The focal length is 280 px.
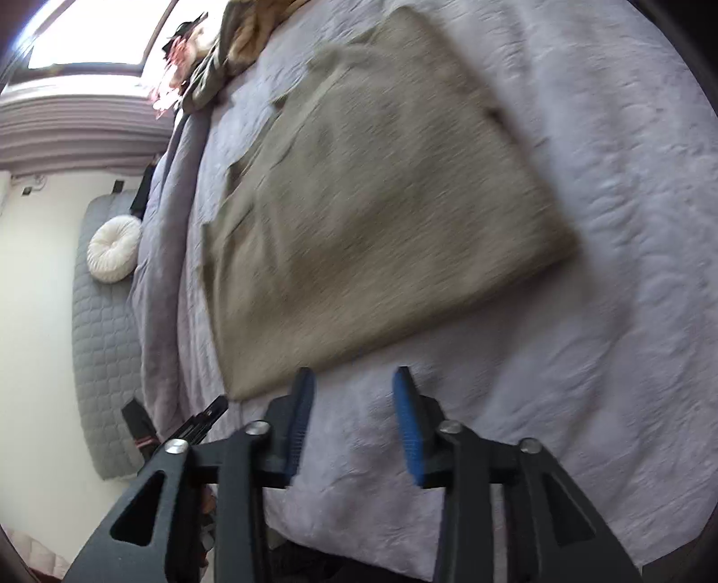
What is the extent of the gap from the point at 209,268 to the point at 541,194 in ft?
1.431

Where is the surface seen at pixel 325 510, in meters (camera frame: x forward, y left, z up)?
(0.239, 0.030, -0.224)

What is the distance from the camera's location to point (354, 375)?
198 mm

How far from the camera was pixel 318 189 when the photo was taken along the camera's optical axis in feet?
0.675

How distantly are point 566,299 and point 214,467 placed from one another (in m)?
0.149

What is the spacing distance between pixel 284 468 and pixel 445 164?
0.158 m

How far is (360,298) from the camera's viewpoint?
0.183 meters

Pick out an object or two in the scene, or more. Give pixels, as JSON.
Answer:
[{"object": "round white cushion", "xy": [114, 249]}, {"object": "grey floor mat", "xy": [103, 341]}]

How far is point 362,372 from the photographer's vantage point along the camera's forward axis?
0.192 meters

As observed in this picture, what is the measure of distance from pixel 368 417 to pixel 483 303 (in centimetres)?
11.6

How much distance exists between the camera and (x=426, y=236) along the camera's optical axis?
0.146 metres

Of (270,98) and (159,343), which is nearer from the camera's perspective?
(270,98)

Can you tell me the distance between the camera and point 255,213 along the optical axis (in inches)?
11.22

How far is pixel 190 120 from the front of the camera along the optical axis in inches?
19.43

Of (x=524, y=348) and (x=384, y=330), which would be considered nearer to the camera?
(x=524, y=348)

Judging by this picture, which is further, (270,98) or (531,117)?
(270,98)

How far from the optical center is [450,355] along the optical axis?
14.3 cm

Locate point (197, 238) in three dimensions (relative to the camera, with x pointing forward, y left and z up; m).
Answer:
(0.501, 0.326, 0.140)
